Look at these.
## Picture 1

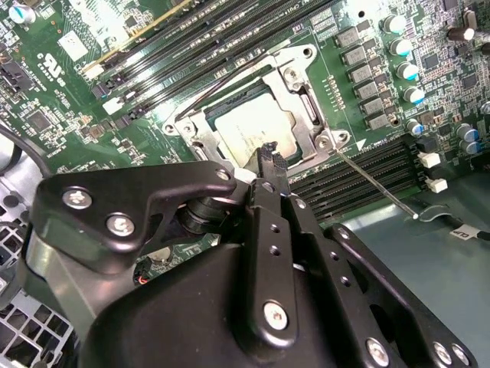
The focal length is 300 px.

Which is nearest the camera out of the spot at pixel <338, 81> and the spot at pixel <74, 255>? The spot at pixel <74, 255>
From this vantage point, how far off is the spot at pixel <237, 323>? 6.5 centimetres
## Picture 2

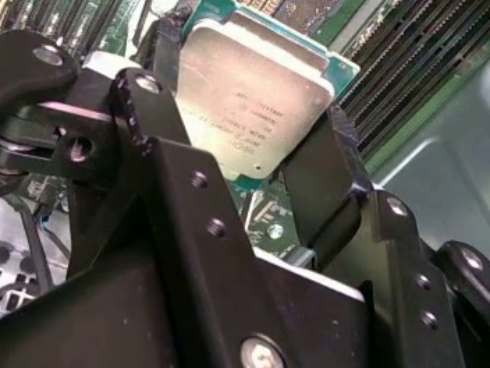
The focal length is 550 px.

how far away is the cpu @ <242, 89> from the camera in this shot 14.6 centimetres
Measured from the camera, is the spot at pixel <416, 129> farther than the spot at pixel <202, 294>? Yes
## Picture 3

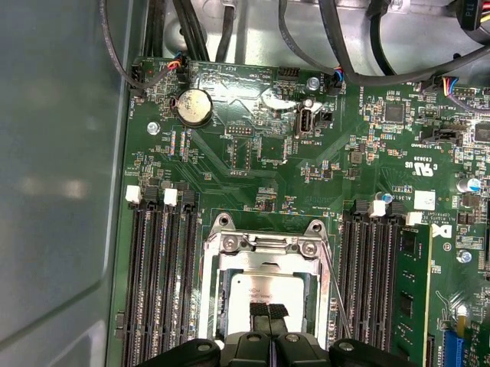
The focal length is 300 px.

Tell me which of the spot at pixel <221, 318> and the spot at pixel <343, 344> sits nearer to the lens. The spot at pixel <343, 344>
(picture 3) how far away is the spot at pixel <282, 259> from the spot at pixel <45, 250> 11.6 centimetres
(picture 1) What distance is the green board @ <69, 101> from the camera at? 18.7 centimetres
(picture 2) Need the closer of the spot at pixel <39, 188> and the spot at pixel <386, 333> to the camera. The spot at pixel <386, 333>
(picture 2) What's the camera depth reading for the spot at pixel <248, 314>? 7.1 centimetres
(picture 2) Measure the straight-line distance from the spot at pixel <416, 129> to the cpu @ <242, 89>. 11.6 centimetres
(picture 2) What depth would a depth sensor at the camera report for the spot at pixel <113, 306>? 7.0 centimetres
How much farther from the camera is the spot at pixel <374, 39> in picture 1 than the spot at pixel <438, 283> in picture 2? 5.7 centimetres
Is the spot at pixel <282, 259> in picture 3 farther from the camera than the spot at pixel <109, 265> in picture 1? Yes
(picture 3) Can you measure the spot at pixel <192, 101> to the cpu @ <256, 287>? 11.3 centimetres
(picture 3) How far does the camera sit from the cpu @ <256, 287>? 17.2 centimetres
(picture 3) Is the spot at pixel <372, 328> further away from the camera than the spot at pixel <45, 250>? Yes
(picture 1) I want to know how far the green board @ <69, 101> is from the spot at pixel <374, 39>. 18.2 centimetres
